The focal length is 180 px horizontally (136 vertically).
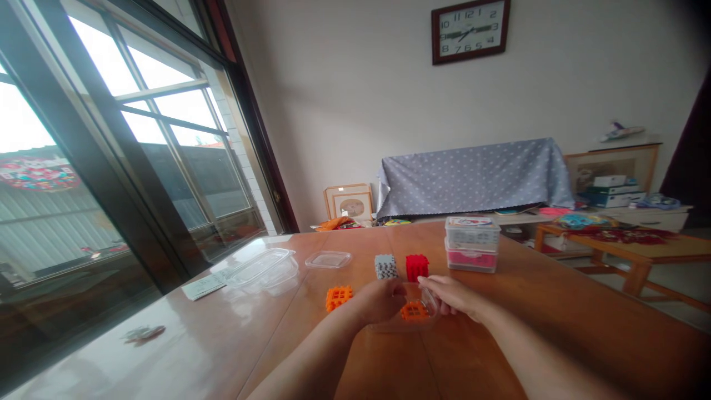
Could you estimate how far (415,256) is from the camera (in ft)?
1.629

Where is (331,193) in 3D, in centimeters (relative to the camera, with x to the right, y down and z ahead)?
(-26.5, -16.5, 184.3)

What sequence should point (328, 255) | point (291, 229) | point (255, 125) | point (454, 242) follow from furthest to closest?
point (291, 229) → point (255, 125) → point (328, 255) → point (454, 242)

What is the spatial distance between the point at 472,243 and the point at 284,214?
5.294 feet

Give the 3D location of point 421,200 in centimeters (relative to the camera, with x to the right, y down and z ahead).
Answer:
(56.5, -5.3, 155.4)

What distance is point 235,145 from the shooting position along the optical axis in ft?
5.217

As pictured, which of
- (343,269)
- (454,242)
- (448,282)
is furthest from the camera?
(343,269)

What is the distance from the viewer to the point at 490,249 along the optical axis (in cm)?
45.6

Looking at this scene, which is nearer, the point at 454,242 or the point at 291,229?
the point at 454,242

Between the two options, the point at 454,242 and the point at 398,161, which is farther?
the point at 398,161

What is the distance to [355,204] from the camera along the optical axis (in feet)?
6.023

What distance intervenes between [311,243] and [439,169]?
49.72 inches

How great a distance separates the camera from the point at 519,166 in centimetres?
143.5

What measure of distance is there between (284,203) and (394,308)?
162.4cm

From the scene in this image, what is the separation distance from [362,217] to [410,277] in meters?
1.289

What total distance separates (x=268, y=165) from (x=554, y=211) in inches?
97.34

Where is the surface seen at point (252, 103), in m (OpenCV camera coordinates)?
(-0.820, -1.057, 1.394)

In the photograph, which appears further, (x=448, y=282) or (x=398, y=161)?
(x=398, y=161)

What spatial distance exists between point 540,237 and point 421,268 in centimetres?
155.1

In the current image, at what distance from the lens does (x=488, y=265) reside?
0.482 metres

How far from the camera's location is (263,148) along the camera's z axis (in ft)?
4.930

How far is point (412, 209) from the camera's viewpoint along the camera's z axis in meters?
1.586

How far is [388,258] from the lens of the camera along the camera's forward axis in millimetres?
490
